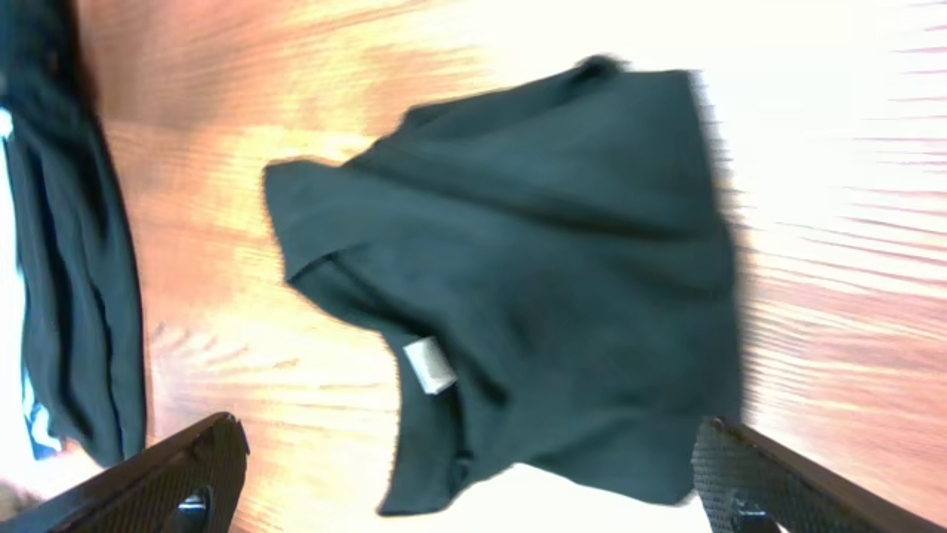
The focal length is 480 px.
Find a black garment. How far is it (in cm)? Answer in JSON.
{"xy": [514, 236], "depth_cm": 20.9}
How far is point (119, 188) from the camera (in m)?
0.386
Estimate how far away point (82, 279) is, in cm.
40.7
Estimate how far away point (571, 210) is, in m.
0.205
